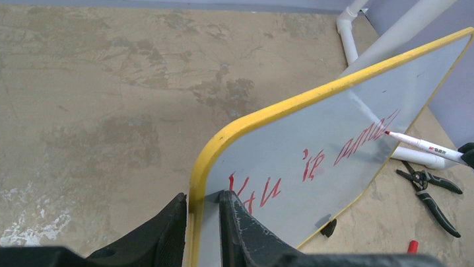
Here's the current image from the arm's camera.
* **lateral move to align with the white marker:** 222 millimeters right
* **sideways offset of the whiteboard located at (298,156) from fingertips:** 59 millimeters right
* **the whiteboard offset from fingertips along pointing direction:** 41 millimeters
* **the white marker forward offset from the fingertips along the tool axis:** 109 millimeters
